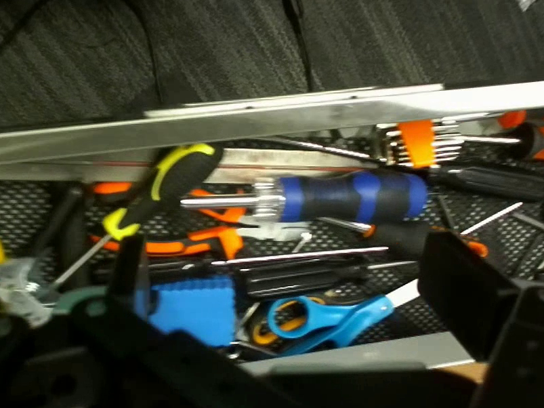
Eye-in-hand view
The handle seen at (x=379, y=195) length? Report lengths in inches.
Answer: 4.8 in.
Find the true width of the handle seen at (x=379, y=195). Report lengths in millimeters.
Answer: 39 mm.
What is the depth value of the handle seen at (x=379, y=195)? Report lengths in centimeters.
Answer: 40.9 cm.
